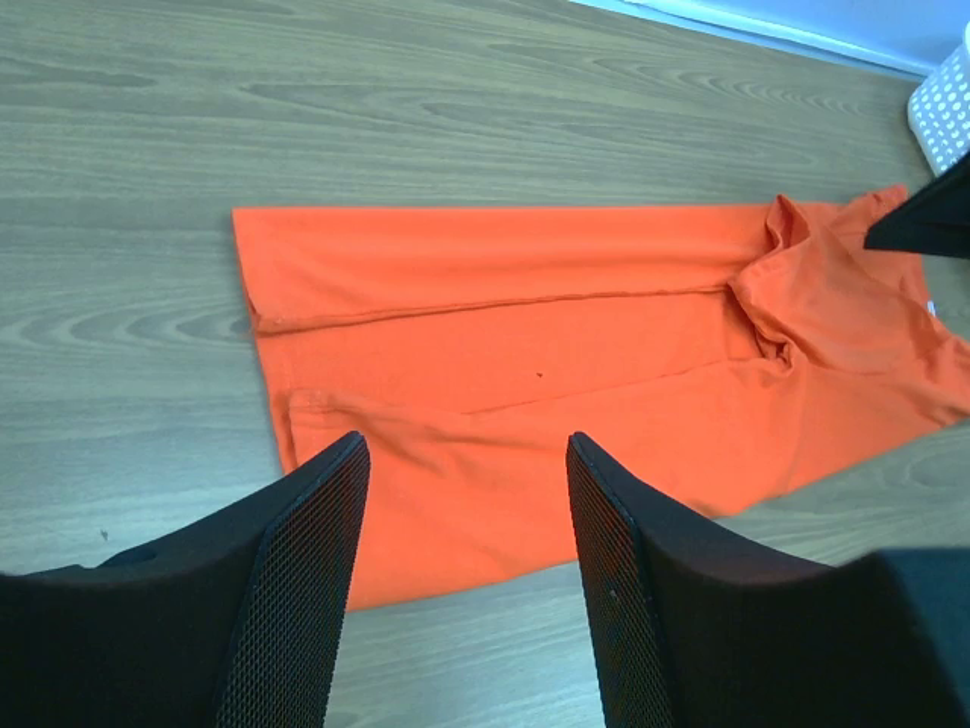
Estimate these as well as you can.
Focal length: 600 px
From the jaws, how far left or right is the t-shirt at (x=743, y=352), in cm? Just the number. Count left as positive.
-20.4
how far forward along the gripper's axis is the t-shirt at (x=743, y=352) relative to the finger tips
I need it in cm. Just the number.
22.0
